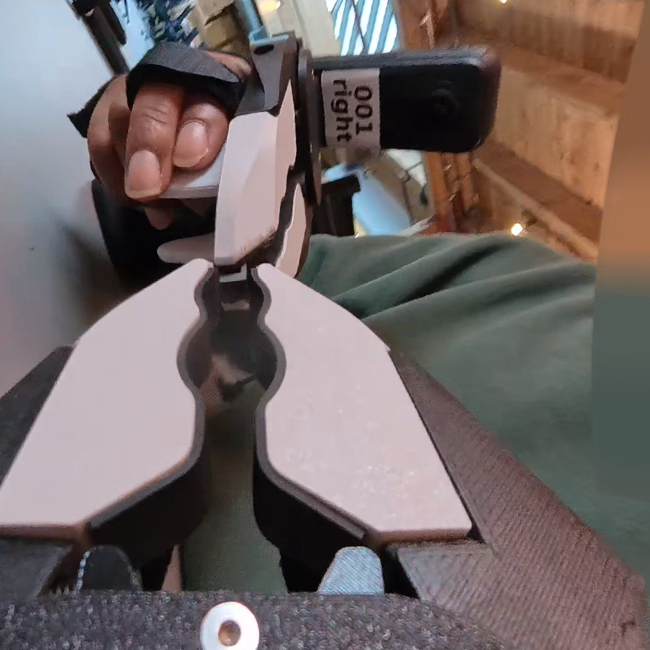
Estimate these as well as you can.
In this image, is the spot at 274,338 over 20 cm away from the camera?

no

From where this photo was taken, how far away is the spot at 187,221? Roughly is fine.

22 cm

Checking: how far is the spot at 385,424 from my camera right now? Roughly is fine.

8 cm

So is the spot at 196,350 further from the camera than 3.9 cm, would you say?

yes

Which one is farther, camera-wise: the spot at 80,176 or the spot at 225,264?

the spot at 80,176

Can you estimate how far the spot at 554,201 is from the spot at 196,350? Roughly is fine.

527 cm

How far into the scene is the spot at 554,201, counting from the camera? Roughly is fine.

481 cm

